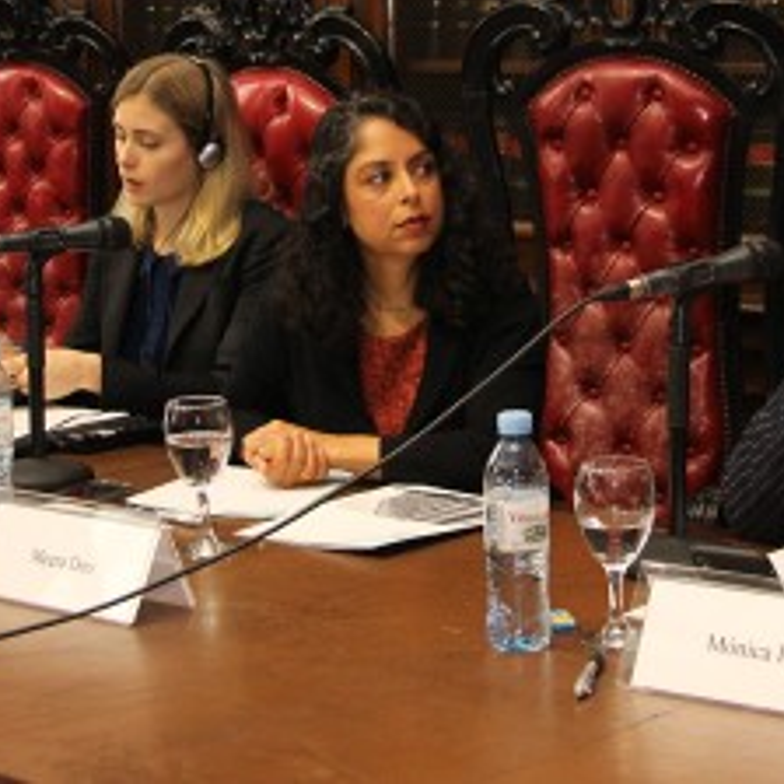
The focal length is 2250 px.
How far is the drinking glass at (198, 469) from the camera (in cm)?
226.6
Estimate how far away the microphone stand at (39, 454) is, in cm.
263.5
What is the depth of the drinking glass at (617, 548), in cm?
187.2
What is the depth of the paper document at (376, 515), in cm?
236.1
